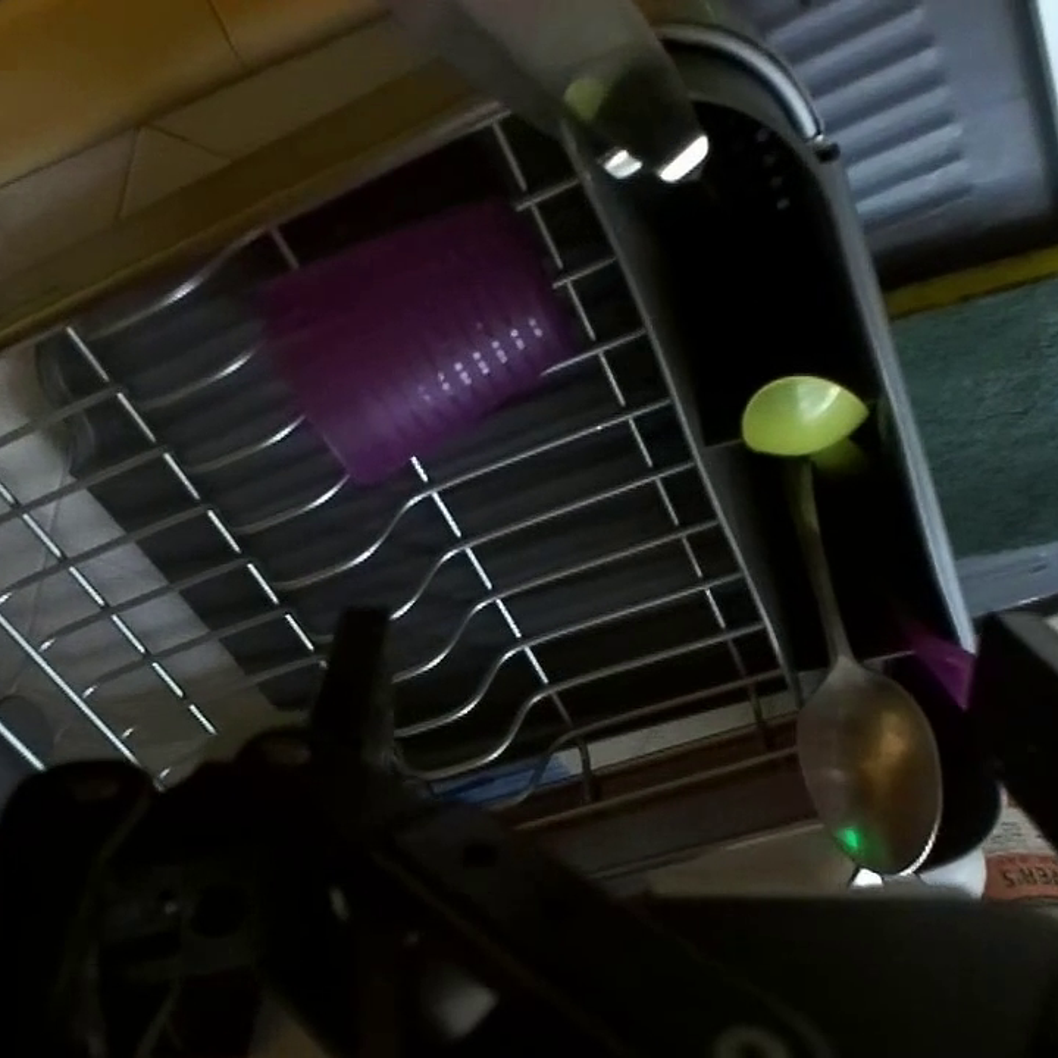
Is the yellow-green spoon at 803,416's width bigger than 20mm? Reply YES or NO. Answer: YES
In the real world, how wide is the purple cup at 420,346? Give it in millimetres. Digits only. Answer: 87
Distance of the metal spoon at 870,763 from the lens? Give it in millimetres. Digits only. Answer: 335
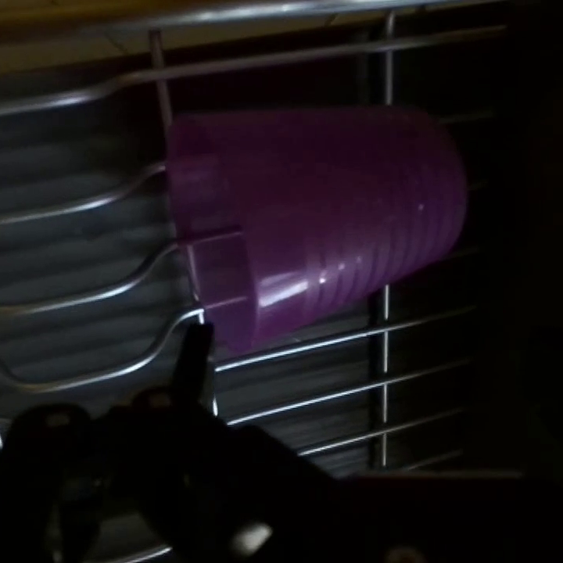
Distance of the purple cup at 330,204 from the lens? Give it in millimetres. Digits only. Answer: 161
